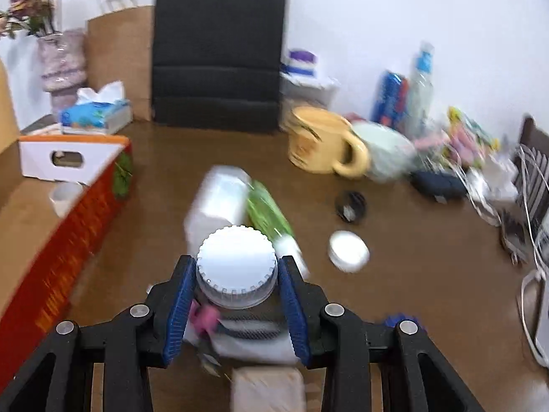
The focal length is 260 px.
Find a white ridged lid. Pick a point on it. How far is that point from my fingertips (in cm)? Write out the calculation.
Where the fingertips would meet: pixel (238, 265), depth ≈ 12.9 cm
White ridged lid: pixel (237, 257), depth ≈ 11.3 cm
Ahead = object depth - fingertip depth = 11.3 - 12.9 = -1.6 cm
Right of the fingertips ≈ -0.1 cm
Down from the fingertips ≈ -0.9 cm
Distance = sqrt(ahead^2 + right^2 + down^2) = sqrt((-1.6)^2 + (-0.1)^2 + (-0.9)^2) = 1.8 cm
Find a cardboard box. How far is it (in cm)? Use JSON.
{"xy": [34, 261], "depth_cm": 13.4}
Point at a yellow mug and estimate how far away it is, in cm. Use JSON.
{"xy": [320, 136], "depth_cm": 34.7}
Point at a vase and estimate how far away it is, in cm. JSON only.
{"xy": [60, 51], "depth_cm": 41.7}
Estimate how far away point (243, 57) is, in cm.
41.3
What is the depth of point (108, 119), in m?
0.44
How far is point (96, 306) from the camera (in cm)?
18.4
